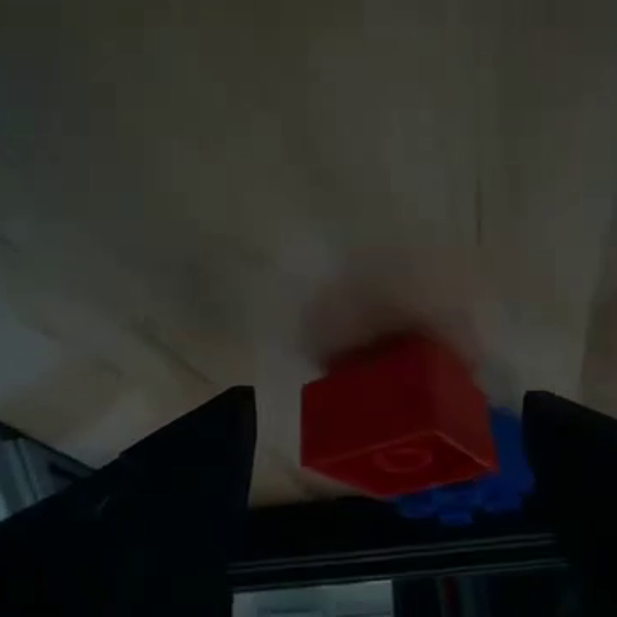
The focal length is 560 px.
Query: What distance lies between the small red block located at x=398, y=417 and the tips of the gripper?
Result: 3 millimeters.
